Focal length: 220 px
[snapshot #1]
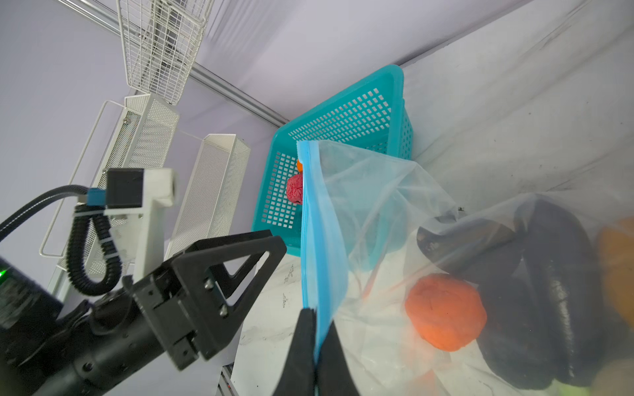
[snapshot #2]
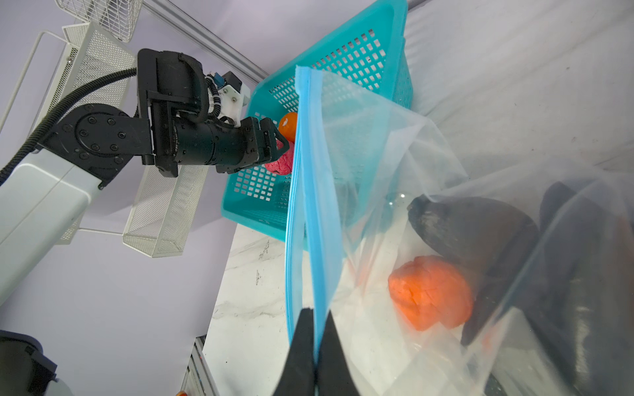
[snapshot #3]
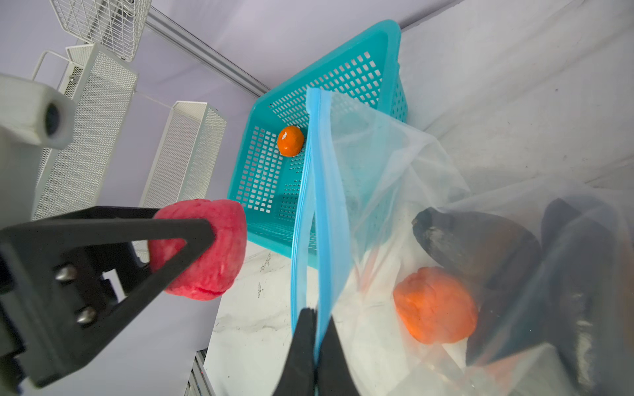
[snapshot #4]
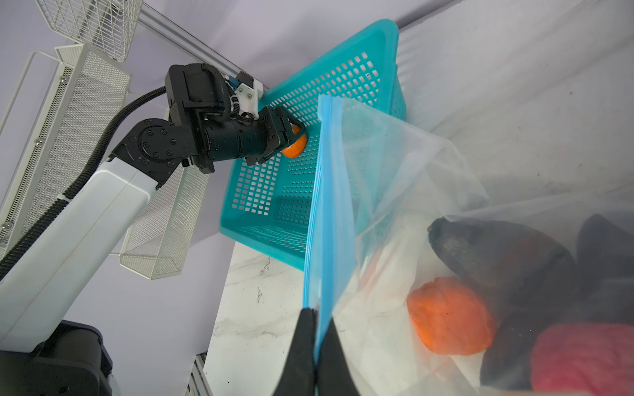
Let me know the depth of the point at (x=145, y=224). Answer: 492mm, roughly.
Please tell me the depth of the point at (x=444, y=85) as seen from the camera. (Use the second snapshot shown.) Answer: Maybe 273mm.
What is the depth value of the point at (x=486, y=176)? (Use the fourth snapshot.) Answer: About 223mm from the camera.
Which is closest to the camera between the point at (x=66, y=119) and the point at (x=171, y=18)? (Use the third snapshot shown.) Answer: Closer: the point at (x=66, y=119)
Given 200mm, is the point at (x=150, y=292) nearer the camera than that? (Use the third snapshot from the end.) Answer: No
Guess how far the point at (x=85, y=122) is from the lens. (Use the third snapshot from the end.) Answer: It's roughly 205mm from the lens.
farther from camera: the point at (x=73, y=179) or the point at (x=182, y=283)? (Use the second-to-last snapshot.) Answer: The point at (x=73, y=179) is farther.
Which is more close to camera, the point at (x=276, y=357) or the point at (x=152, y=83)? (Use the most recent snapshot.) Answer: The point at (x=276, y=357) is closer.
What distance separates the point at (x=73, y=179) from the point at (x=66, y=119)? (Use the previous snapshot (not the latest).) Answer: Looks like 302mm.
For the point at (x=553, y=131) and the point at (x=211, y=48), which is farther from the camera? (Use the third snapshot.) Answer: It's the point at (x=211, y=48).
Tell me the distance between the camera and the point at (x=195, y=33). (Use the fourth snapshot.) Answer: Roughly 526mm from the viewpoint.
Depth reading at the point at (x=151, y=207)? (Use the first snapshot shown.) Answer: Maybe 179mm.
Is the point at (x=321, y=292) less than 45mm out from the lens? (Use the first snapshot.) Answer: No
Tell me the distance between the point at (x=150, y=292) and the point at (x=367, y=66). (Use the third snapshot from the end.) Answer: Around 669mm.
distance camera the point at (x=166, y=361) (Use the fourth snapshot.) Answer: Looks like 570mm.
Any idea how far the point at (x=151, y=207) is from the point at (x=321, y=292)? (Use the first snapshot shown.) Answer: Best guess: 168mm.
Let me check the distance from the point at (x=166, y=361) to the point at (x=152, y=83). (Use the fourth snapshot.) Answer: Approximately 645mm.
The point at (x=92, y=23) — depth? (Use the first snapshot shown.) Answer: It's roughly 494mm from the lens.
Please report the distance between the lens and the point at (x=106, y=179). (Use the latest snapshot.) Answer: Roughly 232mm.
